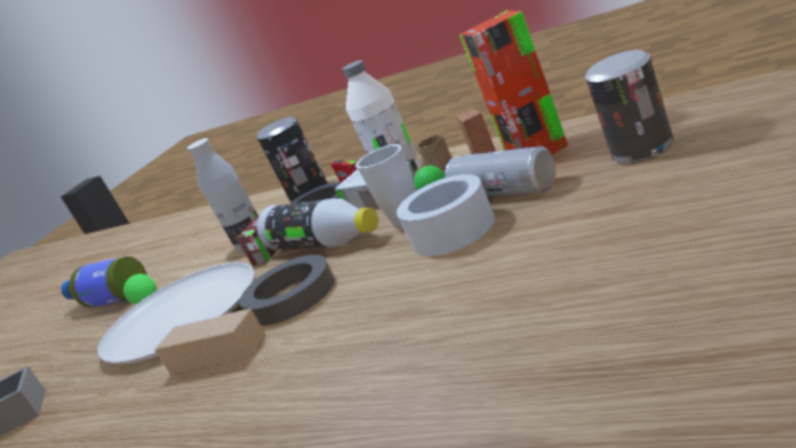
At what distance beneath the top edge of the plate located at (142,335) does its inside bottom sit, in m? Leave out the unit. 0.013
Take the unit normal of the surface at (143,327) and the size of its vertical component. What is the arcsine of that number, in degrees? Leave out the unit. 89
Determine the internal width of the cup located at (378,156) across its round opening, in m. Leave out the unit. 0.055
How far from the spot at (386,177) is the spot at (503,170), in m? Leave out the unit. 0.144
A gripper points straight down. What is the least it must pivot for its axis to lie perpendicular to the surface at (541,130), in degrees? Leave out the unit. 90
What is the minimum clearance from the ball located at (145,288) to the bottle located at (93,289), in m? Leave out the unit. 0.015
